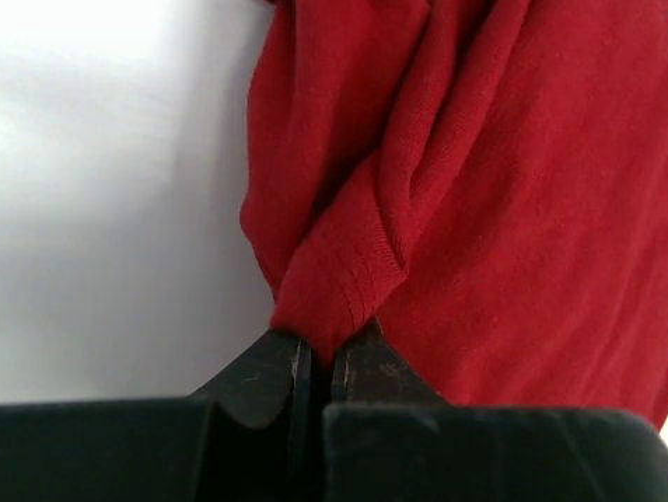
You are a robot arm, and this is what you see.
**What's the depth to the spot at pixel (186, 323), in centimetres? Leave out the unit.**
15.7

**How far from the dark red t-shirt at (535, 197) is the spot at pixel (595, 282), in centimetres? Leave out the unit.**
4.8

**The dark red t-shirt at (535, 197) — depth, in centimetres? Leave out the unit.**
16.9

**What is the distance between the camera and the spot at pixel (611, 265), in centimetres? Leave out the unit.**
19.5

**I need to know if the spot at pixel (153, 297) is closer than 10 centimetres to the camera.**
No.

**Need depth of the spot at pixel (168, 23) from the camera. Give it in centimetres. Leave out the unit.**
13.6

